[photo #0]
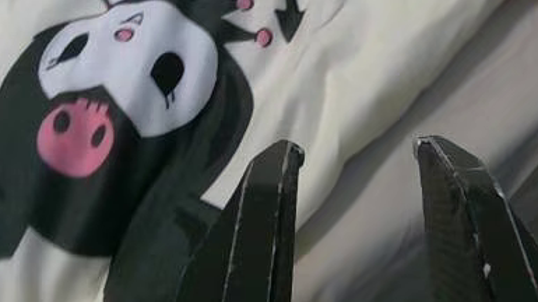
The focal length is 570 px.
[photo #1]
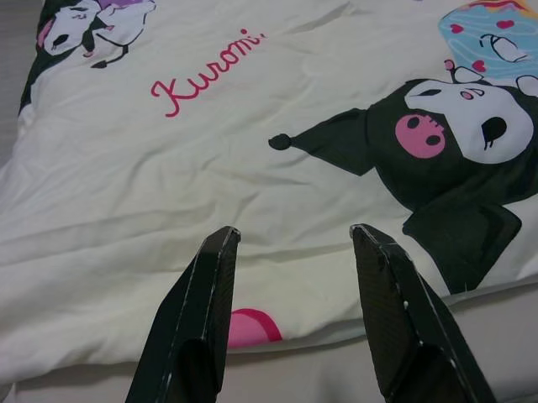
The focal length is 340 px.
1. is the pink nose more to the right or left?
right
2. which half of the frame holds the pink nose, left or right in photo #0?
left
